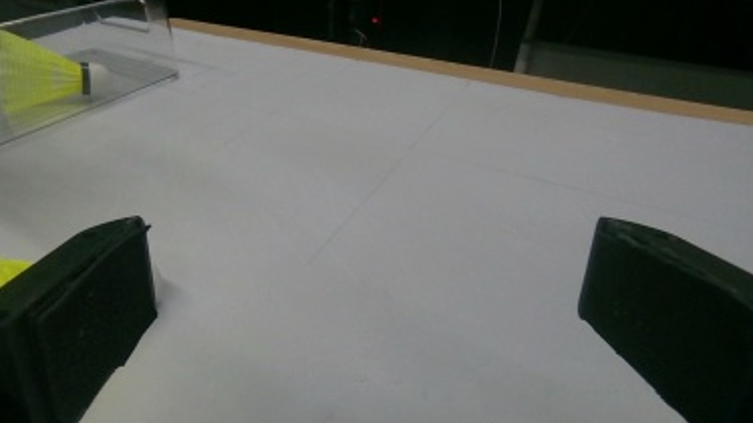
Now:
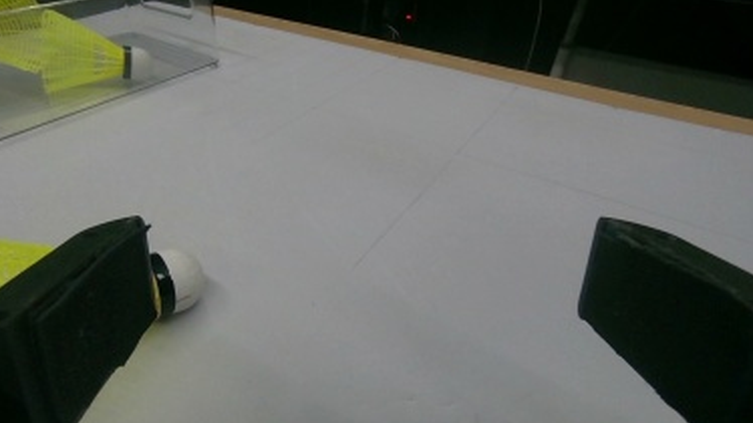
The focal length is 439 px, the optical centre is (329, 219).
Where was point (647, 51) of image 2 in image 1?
[604, 42]
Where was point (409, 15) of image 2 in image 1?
[375, 18]
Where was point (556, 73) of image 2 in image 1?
[520, 68]
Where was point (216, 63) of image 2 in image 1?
[176, 75]
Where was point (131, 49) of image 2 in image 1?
[89, 65]
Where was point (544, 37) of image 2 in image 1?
[506, 33]
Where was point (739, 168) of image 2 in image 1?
[672, 147]
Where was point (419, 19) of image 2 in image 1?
[385, 22]
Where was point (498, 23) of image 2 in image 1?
[461, 22]
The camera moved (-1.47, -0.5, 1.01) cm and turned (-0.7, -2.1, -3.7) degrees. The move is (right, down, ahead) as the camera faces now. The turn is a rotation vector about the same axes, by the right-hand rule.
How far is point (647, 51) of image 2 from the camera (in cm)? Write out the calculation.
Match in image 1: (604, 42)
Lens distortion: small
With the camera's turn undone = (604, 42) rotated by (0.7, 2.1, 3.7) degrees = (640, 50)
Disparity in x = 640 - 647 = -7 px, too small to triangulate
Depth by eye: about 126.6 cm
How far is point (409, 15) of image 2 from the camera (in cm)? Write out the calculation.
Match in image 1: (375, 18)
Lens distortion: small
With the camera's turn undone = (375, 18) rotated by (0.7, 2.1, 3.7) degrees = (405, 14)
Disparity in x = 405 - 409 = -4 px, too small to triangulate
Depth by eye: about 174.0 cm
